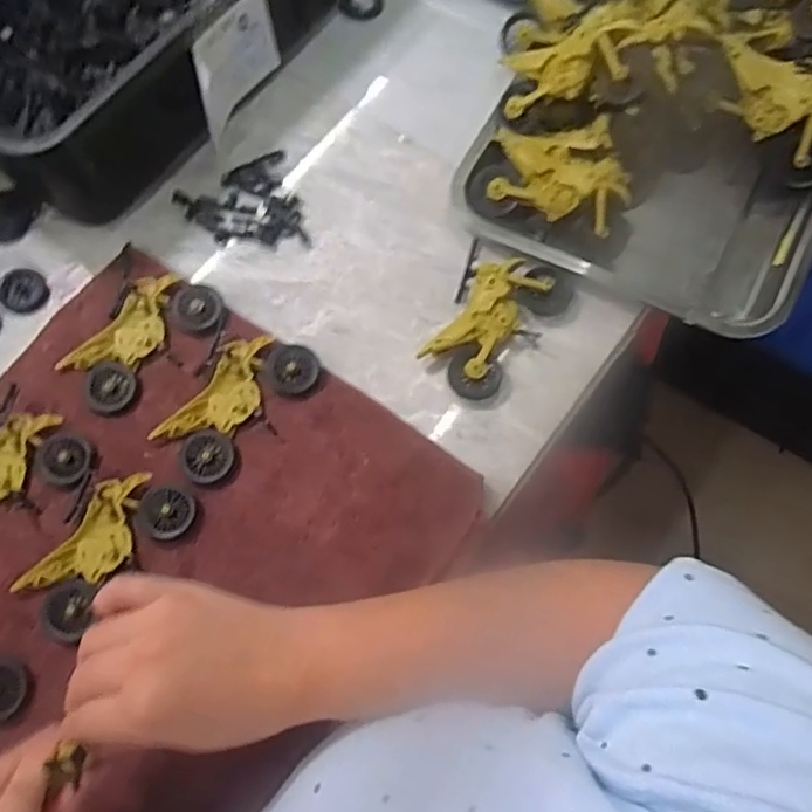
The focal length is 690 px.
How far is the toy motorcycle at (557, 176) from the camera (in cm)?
51.0
